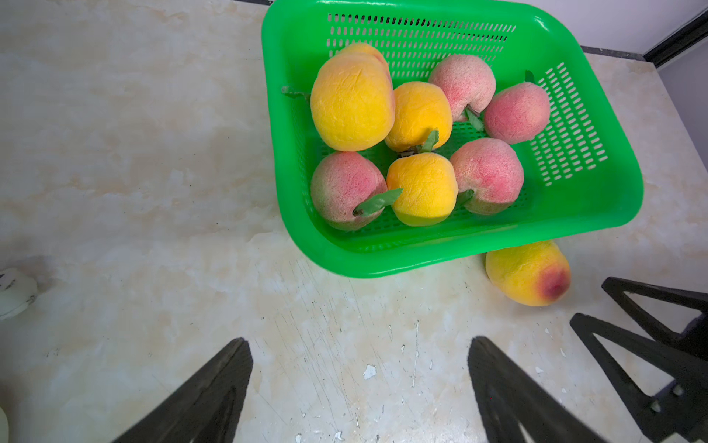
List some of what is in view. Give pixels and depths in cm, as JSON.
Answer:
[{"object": "green basket", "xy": [382, 264], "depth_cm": 17.8}]

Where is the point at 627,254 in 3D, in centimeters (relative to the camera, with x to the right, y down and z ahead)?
(38.3, 5.4, 35.0)

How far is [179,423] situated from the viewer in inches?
2.62

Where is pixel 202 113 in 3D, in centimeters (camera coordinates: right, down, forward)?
(-17.7, -10.7, 28.4)

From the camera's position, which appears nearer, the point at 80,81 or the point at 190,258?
the point at 190,258

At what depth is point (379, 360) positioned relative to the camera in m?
0.249

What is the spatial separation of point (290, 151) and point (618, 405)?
444 millimetres

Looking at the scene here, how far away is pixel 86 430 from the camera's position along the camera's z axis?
0.636 ft

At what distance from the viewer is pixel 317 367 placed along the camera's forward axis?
0.777 feet

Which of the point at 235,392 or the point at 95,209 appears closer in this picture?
the point at 235,392

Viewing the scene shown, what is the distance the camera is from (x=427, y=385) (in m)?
0.252

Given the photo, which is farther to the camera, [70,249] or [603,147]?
[603,147]

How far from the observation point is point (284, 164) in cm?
18.4

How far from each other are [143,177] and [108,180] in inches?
1.15

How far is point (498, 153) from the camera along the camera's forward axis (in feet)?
0.825

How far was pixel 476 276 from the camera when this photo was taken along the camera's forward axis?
296mm

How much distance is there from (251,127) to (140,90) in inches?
4.88

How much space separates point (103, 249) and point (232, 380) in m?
0.235
